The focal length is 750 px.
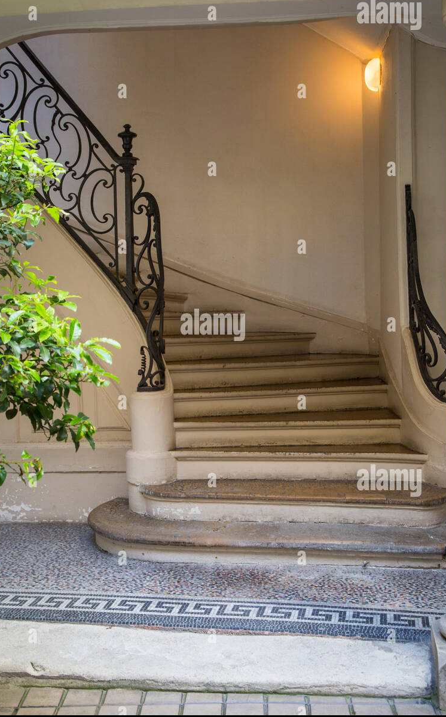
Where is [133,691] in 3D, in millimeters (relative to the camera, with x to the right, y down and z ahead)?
(-371, 1371, 3103)

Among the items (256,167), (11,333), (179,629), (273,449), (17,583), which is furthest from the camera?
(256,167)

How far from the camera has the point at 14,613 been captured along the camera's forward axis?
376 cm

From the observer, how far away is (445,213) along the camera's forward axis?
510 centimetres

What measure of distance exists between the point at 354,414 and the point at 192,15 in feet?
9.70

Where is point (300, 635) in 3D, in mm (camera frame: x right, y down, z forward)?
(352, 1256, 3428)

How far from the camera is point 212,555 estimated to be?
4406mm

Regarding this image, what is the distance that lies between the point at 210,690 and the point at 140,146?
17.5 feet

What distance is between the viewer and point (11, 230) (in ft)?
8.74

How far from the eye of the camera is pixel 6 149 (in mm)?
2596

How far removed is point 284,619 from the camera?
11.8ft

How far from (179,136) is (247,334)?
209cm

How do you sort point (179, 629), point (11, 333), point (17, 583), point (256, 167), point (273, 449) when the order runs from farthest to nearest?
point (256, 167) > point (273, 449) > point (17, 583) > point (179, 629) > point (11, 333)

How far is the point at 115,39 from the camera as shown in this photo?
7.20 m

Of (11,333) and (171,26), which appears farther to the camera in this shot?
(171,26)

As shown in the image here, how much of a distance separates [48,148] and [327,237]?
2.87 metres

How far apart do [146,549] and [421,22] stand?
3473 millimetres

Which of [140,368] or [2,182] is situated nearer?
[2,182]

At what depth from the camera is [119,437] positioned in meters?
5.47

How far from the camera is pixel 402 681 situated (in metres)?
3.06

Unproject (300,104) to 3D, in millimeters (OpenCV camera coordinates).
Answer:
(716, -2347, 6943)

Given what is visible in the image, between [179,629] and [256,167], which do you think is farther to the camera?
[256,167]

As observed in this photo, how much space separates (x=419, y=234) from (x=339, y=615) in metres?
2.72
